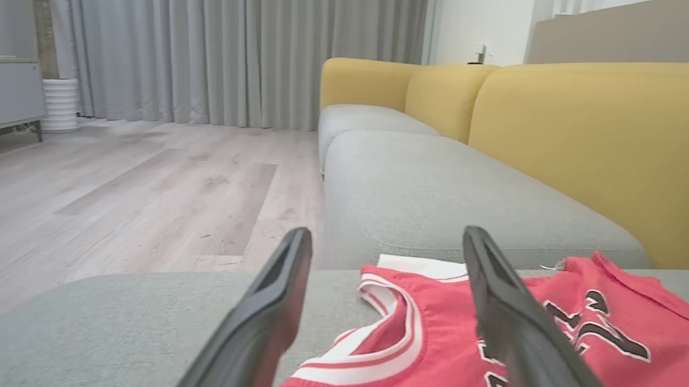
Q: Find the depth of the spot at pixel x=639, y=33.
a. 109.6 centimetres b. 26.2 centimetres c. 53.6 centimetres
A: a. 109.6 centimetres
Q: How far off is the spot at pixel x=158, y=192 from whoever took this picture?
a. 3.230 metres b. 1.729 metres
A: b. 1.729 metres
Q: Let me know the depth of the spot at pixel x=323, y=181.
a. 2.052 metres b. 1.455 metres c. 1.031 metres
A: a. 2.052 metres
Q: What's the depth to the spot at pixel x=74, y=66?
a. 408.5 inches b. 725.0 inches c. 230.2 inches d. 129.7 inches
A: d. 129.7 inches
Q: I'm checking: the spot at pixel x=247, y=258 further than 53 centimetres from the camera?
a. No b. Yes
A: b. Yes
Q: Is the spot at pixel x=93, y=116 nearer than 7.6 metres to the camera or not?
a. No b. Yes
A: b. Yes
